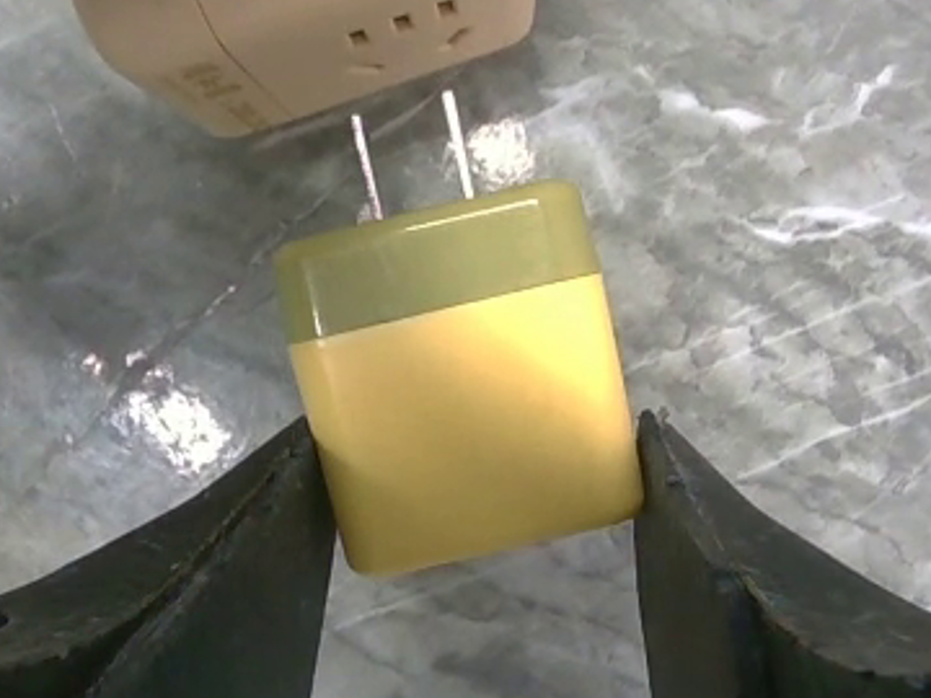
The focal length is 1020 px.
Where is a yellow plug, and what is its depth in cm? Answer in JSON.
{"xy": [451, 329], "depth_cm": 12.7}
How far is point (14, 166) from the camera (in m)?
0.175
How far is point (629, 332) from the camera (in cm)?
17.5
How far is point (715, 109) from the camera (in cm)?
17.5
